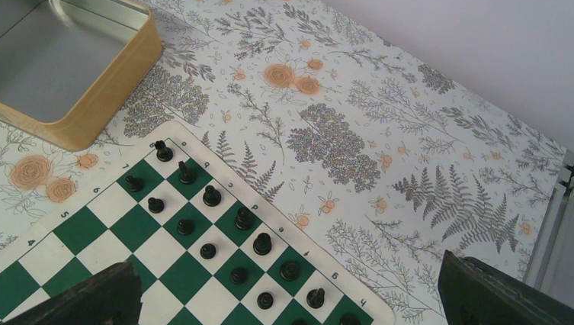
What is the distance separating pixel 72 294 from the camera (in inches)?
2.86

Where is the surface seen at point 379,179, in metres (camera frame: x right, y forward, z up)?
(0.111, 0.390, -0.021)

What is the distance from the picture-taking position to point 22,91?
0.387 m

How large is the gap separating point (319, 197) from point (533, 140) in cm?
31.5

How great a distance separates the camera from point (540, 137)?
0.442m

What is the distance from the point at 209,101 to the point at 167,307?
236 mm

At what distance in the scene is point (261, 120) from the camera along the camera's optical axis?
0.406 metres

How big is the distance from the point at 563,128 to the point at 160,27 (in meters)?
0.567

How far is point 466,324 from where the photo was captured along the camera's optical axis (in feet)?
0.289

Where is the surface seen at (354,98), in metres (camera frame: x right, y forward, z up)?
(0.091, 0.436, 0.086)

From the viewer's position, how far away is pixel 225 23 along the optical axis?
46.6 centimetres

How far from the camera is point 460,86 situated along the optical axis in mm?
464

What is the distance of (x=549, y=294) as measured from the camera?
361 millimetres

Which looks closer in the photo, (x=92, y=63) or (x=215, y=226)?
(x=215, y=226)

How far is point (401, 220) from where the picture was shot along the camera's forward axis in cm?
37.2

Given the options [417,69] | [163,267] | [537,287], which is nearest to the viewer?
[163,267]

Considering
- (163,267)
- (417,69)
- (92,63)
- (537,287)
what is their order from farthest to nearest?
(417,69) > (92,63) > (537,287) > (163,267)

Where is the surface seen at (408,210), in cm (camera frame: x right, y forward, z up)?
(14.2, 37.8, -5.5)

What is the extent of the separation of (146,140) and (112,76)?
0.254ft

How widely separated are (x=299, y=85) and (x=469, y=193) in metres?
0.251

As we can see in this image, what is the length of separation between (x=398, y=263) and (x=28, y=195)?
0.396 m

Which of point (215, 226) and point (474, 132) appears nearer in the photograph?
point (215, 226)
